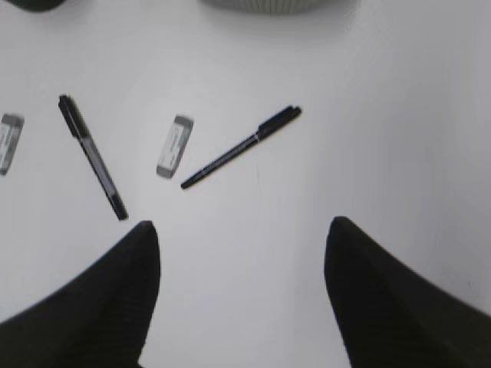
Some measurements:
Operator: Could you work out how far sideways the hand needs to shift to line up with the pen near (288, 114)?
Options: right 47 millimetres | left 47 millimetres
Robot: right 47 millimetres
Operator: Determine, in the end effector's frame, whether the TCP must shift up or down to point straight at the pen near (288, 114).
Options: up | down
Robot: down
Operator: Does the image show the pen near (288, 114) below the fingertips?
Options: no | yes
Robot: no
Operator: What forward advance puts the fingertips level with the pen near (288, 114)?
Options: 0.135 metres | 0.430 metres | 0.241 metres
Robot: 0.241 metres
